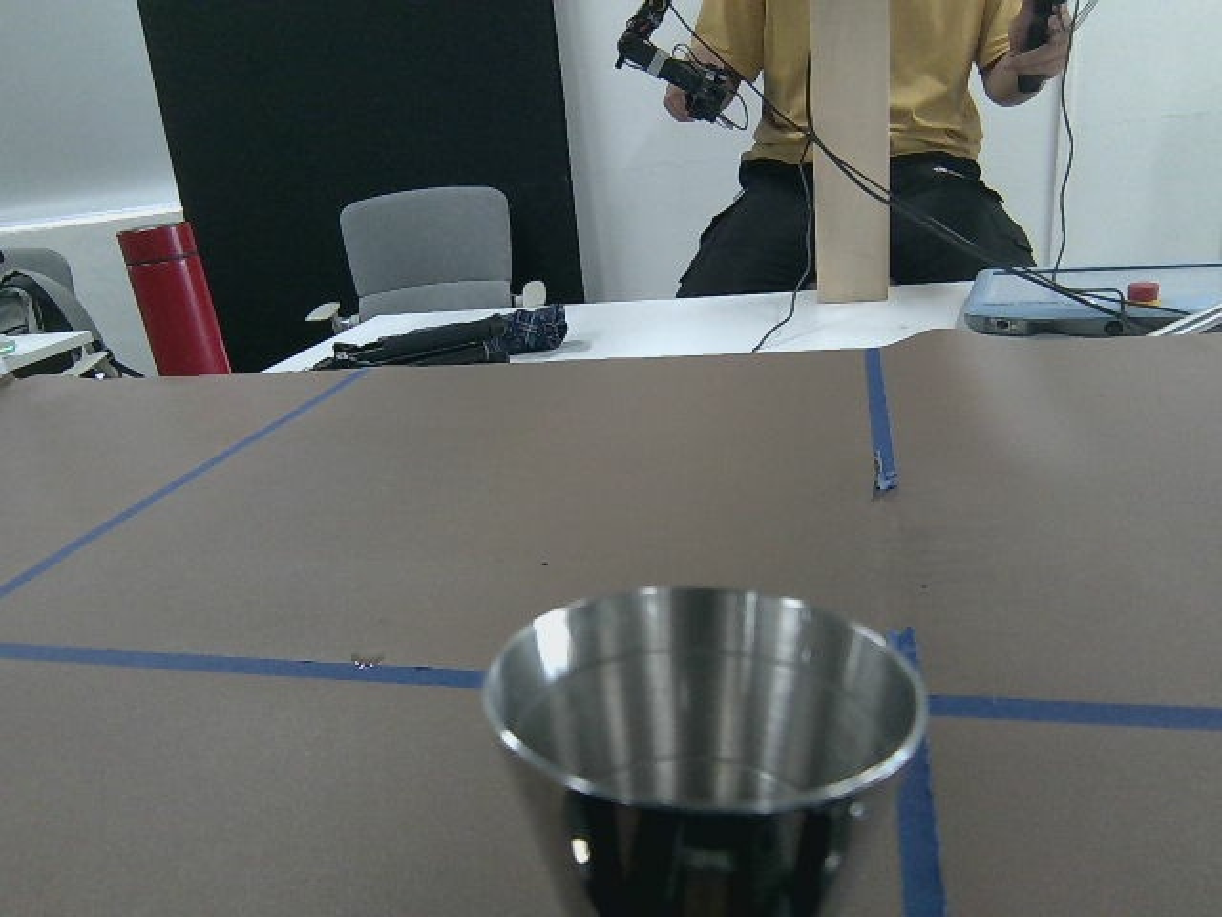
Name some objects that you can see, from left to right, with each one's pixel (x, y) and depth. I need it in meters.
red bottle: [176, 308]; 0.817 m
gray office chair: [432, 249]; 2.328 m
black folded umbrella: [493, 339]; 1.050 m

